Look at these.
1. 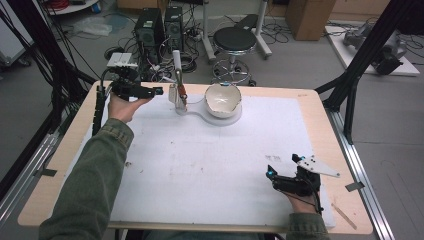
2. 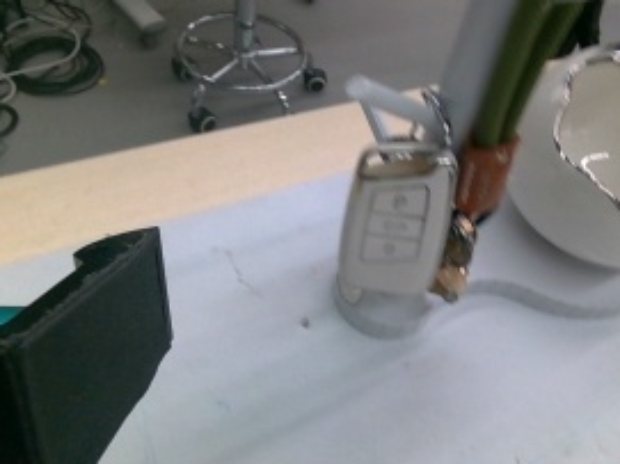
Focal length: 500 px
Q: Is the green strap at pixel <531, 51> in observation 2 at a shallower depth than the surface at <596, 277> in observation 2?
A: Yes.
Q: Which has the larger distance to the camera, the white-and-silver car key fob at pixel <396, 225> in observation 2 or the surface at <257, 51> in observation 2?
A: The surface at <257, 51> in observation 2.
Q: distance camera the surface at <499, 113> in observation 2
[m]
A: ~0.158 m.
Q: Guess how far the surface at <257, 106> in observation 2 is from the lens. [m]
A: ~1.304 m.
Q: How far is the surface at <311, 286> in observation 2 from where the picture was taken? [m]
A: ~0.287 m.
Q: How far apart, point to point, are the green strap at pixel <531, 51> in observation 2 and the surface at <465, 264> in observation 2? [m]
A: ~0.113 m.
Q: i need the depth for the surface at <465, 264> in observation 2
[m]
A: ~0.231 m.
